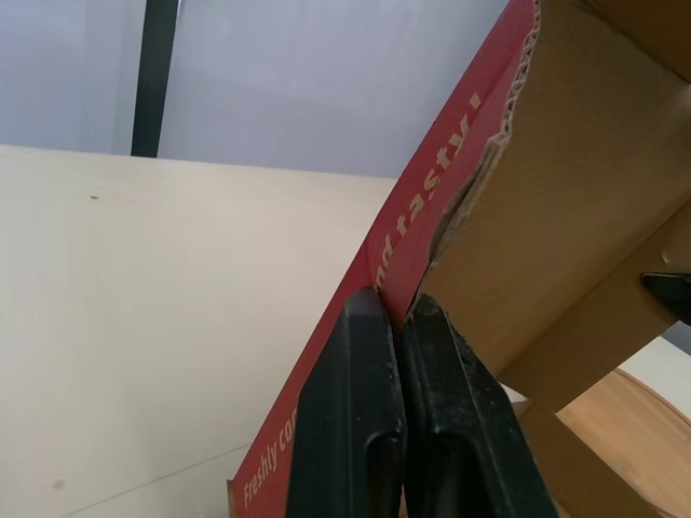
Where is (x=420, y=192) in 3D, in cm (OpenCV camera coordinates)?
(1.5, -1.4, 8.5)

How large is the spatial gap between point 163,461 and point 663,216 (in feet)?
0.99

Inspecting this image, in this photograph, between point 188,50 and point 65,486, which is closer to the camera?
point 65,486

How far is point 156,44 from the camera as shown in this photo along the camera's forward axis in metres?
0.55

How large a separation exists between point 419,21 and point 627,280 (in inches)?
27.08

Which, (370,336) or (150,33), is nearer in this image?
(370,336)

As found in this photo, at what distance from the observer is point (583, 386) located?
274mm

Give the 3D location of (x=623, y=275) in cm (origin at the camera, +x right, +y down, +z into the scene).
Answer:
(16.4, 0.9, 24.7)

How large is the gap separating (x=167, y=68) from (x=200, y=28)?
0.07m

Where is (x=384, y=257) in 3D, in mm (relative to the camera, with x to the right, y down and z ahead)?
(8, -1, 90)

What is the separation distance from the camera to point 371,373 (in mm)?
63

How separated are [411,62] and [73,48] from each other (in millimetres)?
555

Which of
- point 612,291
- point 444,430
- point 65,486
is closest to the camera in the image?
point 444,430

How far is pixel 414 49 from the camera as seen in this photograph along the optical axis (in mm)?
787

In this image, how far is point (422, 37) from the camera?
78.3cm

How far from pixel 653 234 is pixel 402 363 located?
0.24m

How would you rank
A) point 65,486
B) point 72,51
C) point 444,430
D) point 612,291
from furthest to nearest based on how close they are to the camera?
point 72,51 → point 612,291 → point 65,486 → point 444,430

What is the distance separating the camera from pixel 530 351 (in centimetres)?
28.8

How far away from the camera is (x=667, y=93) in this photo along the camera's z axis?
0.543 ft

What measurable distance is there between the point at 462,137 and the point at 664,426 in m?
0.48

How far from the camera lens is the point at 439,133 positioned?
0.09 m

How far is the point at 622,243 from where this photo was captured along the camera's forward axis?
0.24m

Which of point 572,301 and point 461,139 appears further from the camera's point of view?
point 572,301
